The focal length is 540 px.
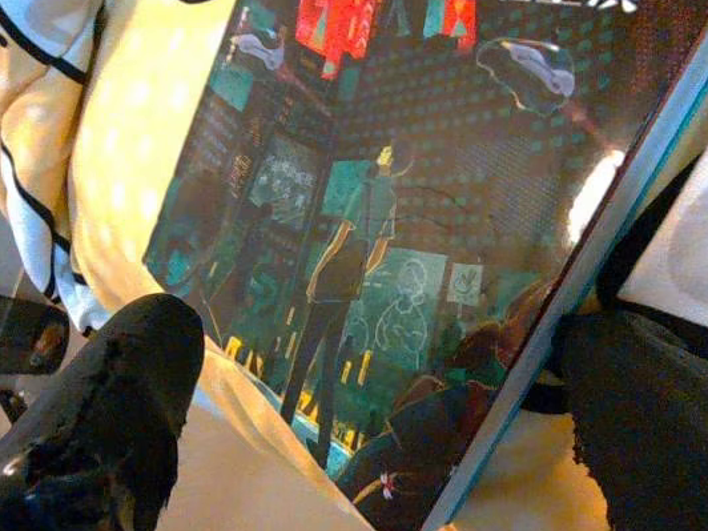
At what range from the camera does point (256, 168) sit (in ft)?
0.530

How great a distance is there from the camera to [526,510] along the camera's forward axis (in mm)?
111

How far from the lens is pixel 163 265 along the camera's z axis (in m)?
0.192

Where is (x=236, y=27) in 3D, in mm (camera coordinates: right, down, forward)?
(-38, -78, 177)

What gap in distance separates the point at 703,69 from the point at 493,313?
0.170 feet

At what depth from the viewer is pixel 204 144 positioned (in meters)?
0.181

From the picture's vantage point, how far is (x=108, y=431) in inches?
2.48

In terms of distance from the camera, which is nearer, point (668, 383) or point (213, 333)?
point (668, 383)

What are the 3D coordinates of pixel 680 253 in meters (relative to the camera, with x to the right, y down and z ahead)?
(0.055, -0.002, 0.092)

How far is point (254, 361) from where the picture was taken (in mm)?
156

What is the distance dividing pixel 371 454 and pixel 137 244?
14.4 centimetres

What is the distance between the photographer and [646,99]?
88 mm

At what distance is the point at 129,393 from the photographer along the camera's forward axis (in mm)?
69

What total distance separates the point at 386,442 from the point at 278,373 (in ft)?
0.134

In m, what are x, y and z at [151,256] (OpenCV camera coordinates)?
(-0.075, -0.003, 0.197)

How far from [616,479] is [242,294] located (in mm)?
111

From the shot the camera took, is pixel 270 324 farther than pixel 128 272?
No

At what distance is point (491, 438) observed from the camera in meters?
0.109

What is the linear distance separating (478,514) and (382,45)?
0.110 metres

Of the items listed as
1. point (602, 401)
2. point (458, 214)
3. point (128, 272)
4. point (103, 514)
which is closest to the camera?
point (103, 514)

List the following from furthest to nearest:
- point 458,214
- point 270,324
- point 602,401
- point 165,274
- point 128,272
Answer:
point 128,272 > point 165,274 > point 270,324 > point 458,214 > point 602,401

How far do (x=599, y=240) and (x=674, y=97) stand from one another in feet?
0.081

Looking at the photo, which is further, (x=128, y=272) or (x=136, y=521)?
(x=128, y=272)
